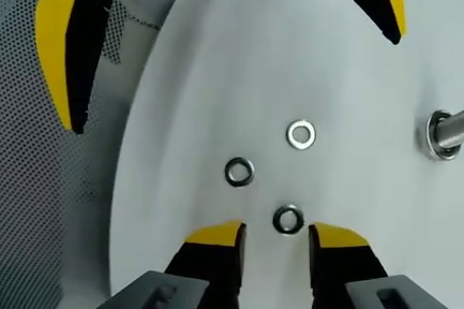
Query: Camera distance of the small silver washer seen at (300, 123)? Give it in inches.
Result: I'd say 5.8 in.
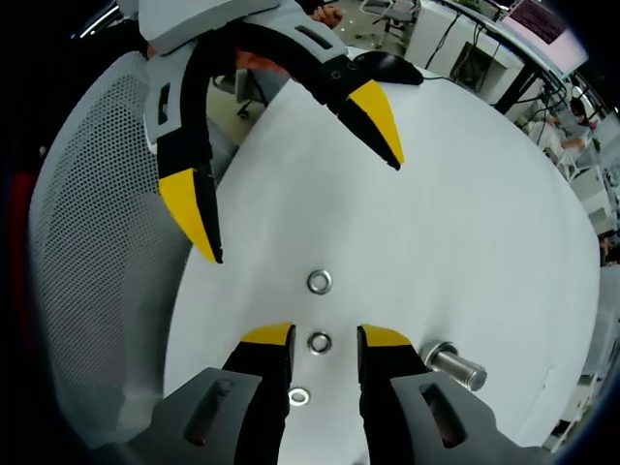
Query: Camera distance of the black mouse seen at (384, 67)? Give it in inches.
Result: I'd say 7.6 in.
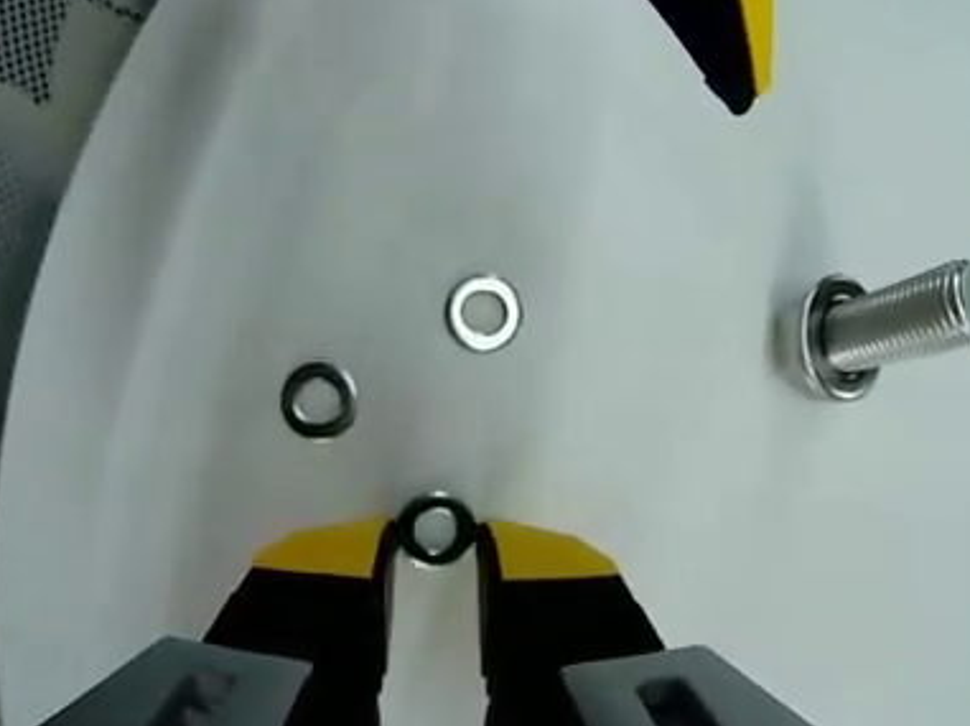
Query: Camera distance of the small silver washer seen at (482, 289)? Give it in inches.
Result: I'd say 5.3 in.
